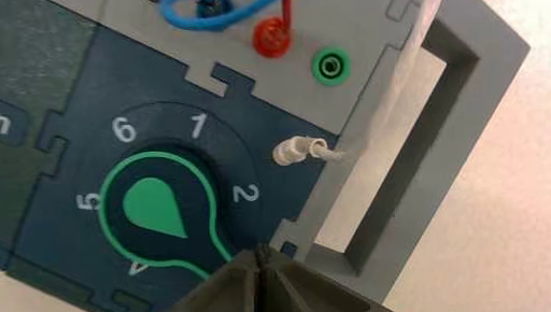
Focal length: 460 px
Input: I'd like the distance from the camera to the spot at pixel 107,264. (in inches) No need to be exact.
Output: Close to 7 in.
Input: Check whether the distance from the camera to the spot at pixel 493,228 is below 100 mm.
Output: No.
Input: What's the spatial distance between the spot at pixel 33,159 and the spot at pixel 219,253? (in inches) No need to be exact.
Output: Close to 3 in.
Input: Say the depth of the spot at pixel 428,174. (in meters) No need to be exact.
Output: Looks like 0.18 m.
